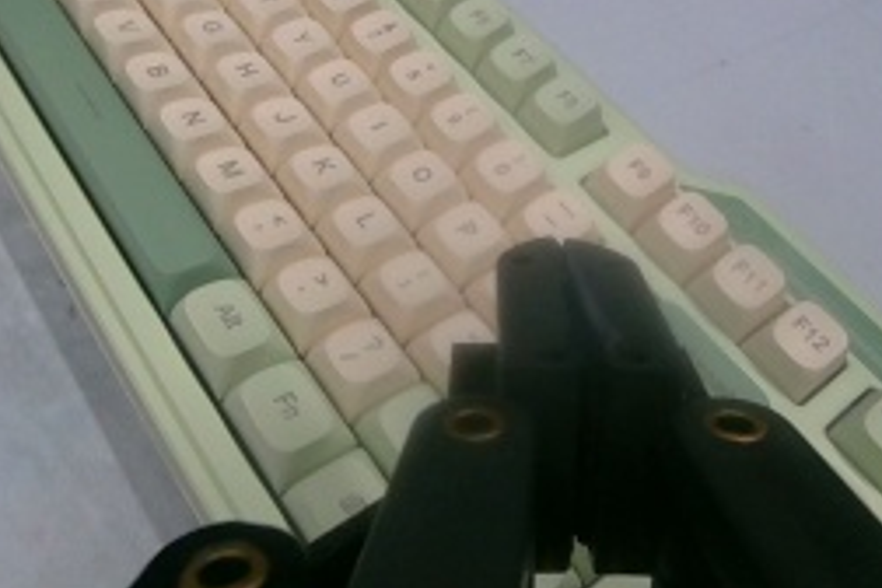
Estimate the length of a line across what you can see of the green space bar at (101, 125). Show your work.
Real size ≈ 1.7 cm
Endpoints: (63, 151), (128, 109)
Size in the image = √((128 − 63)² + (151 − 109)²) = 77 px
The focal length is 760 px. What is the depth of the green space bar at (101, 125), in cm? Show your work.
Depth = focal length × real size / size in the image = 760 × 1.7 / 77 = 16.8 cm
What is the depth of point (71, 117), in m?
0.177
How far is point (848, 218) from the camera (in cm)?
25.5
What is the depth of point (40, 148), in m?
0.178
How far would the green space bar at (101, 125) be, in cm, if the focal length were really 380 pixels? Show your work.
Depth = focal length × real size / size in the image = 380 × 1.7 / 77 = 8.4 cm
